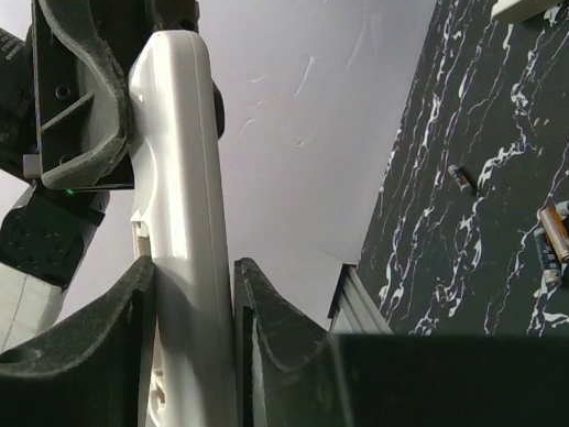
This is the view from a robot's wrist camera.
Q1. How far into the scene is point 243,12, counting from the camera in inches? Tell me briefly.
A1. Looks like 25.7 inches.

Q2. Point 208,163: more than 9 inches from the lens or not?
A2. no

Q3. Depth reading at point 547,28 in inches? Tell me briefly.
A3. Somewhere near 16.5 inches.

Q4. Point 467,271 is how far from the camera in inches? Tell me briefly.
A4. About 18.0 inches from the camera.

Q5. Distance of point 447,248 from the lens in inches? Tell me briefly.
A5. Close to 19.7 inches.

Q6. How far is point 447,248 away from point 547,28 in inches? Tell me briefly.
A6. It's about 8.3 inches.

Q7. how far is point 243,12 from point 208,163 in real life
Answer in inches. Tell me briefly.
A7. About 23.1 inches apart.

